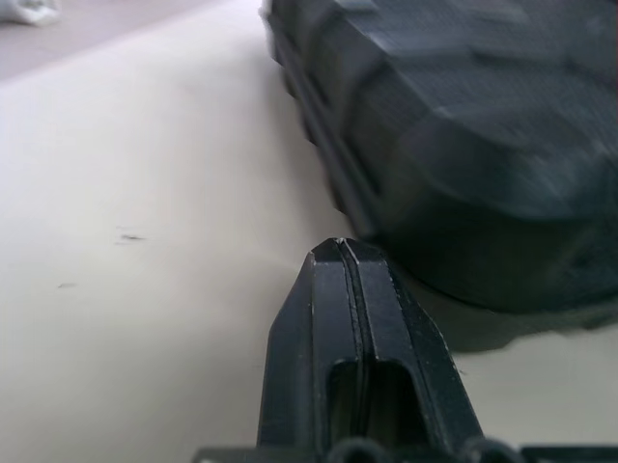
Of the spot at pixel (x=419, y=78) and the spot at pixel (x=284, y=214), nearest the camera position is the spot at pixel (x=419, y=78).
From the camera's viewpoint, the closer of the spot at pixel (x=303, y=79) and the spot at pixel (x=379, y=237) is the spot at pixel (x=379, y=237).
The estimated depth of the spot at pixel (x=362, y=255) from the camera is 7.7 centimeters.
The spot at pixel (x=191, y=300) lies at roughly 10.9 centimeters from the camera.
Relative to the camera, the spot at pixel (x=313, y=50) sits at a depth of 14.1 centimeters.
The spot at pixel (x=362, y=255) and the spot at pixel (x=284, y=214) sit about 6.4 centimeters from each other.
